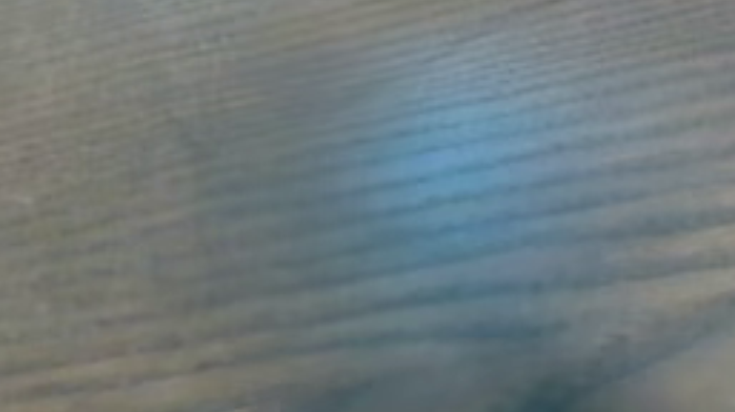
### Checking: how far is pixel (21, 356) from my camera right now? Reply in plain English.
Pixel (21, 356) sits 196 millimetres from the camera.

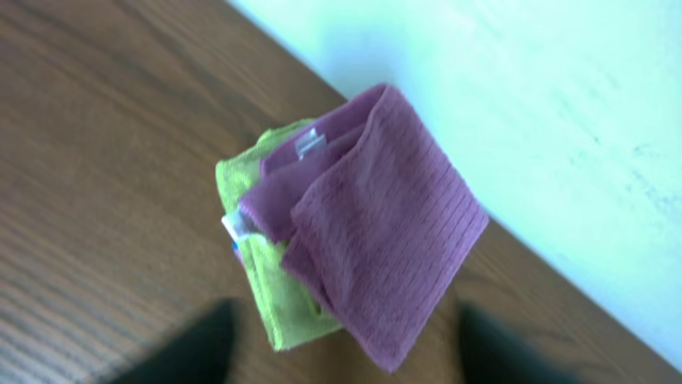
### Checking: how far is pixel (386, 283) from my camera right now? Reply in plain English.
Pixel (386, 283) sits 230 millimetres from the camera.

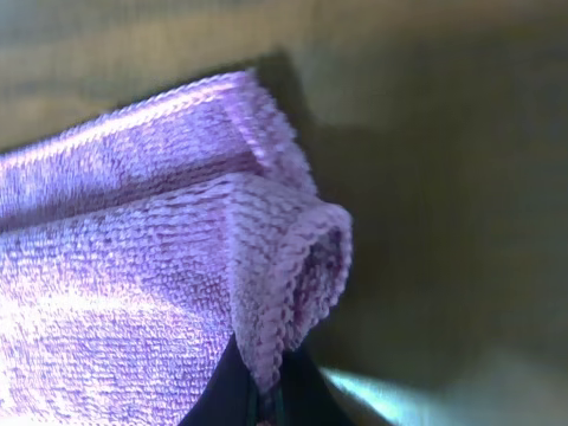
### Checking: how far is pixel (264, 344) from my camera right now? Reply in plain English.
Pixel (264, 344) sits 73 millimetres from the camera.

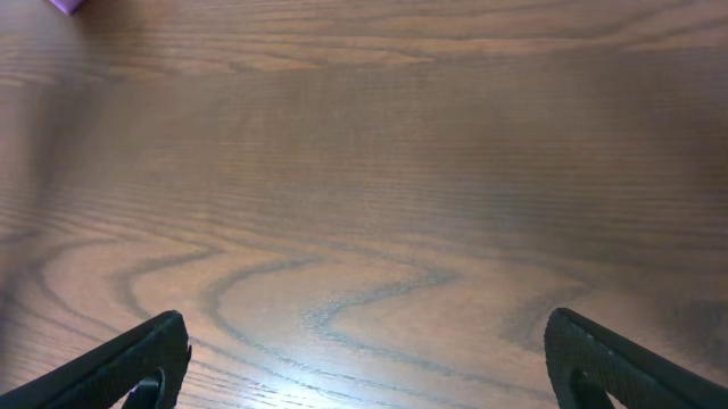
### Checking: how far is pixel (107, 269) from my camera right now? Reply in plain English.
Pixel (107, 269) sits 337 millimetres from the camera.

